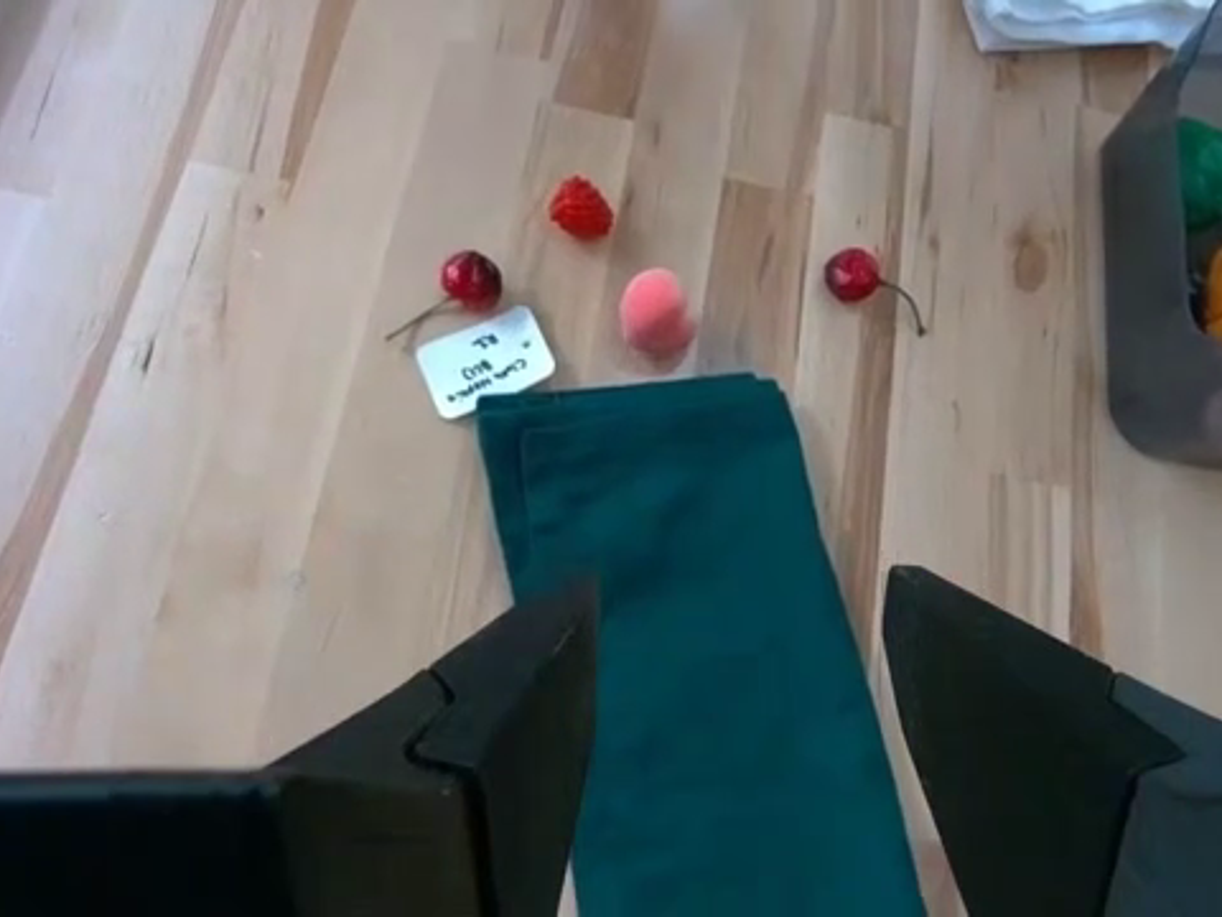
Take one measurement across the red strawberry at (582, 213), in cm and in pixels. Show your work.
Physical size: about 2.7 cm
Endpoints: (558, 189), (604, 235)
Size in pixels = sqrt((604 - 558)^2 + (235 - 189)^2) = 65 px
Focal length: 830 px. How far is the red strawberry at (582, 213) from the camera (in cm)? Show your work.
Distance = focal length * physical size / size in pixels = 830 * 2.7 / 65 = 34.5 cm
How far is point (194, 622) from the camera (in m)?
0.294
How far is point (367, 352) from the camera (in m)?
0.331
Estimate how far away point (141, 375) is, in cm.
31.3
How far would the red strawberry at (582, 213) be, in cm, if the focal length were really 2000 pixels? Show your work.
Distance = focal length * physical size / size in pixels = 2000 * 2.7 / 65 = 83.1 cm
